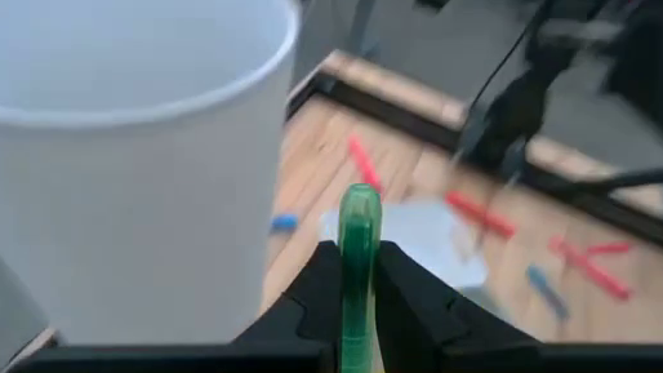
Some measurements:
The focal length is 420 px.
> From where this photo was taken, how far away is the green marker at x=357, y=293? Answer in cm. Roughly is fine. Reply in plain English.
The distance from the camera to the green marker at x=357, y=293 is 10 cm.
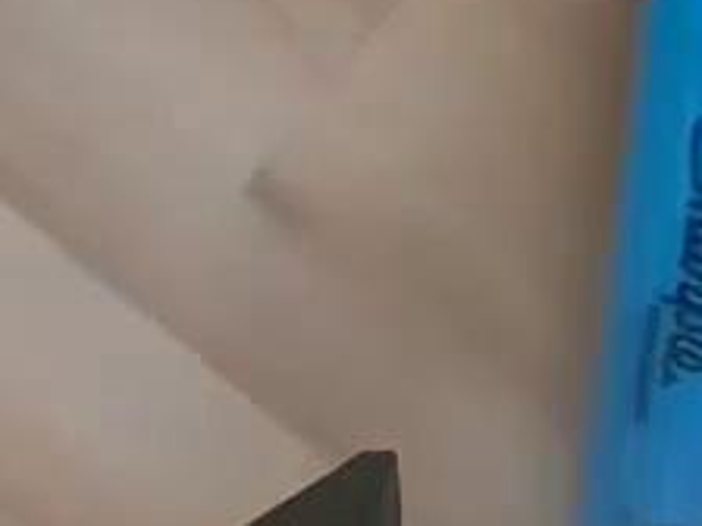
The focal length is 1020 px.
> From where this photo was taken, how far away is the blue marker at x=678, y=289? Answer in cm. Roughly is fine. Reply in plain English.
The distance from the camera to the blue marker at x=678, y=289 is 11 cm.
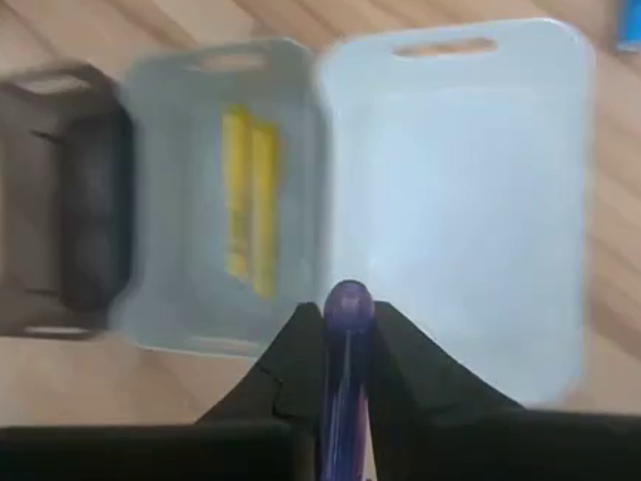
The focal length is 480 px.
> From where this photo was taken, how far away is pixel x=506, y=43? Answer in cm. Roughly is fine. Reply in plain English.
The distance from the camera to pixel x=506, y=43 is 27 cm.
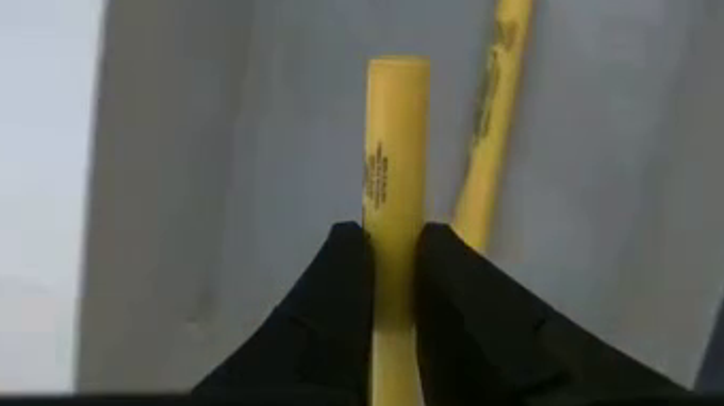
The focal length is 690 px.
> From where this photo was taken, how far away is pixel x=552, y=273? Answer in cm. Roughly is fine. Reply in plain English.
The distance from the camera to pixel x=552, y=273 is 21 cm.
